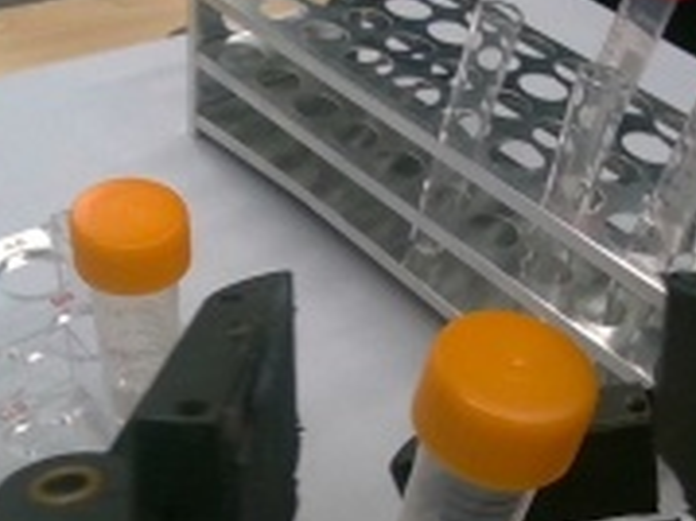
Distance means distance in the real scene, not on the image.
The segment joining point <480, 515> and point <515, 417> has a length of 0.02 metres.
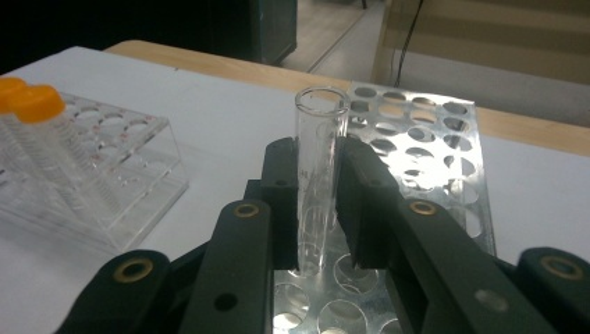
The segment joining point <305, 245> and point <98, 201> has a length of 0.15 metres.
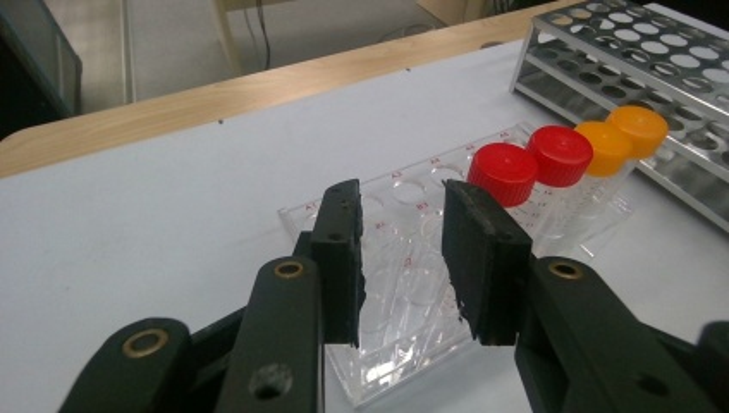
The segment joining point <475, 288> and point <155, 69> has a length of 2.07 metres.
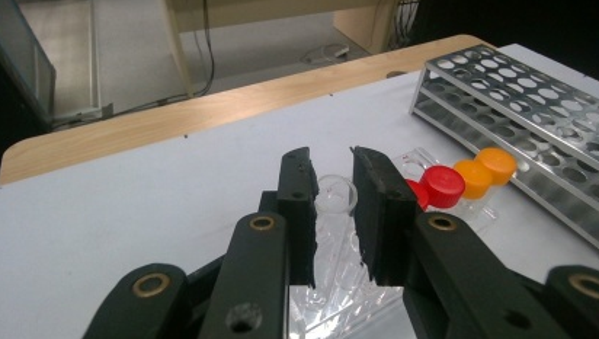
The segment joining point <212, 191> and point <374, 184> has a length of 0.25 metres.
